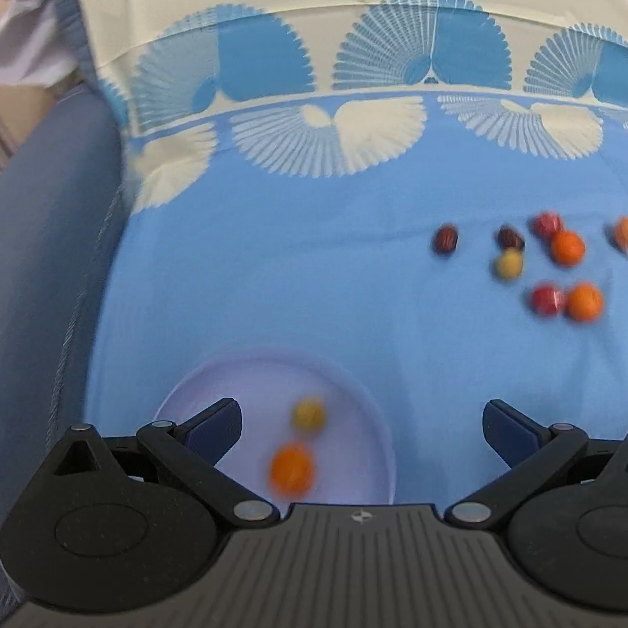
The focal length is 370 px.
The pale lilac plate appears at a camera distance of 0.265m.
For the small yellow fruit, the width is 0.027m.
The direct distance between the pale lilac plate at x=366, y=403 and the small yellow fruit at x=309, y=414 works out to 0.044m.
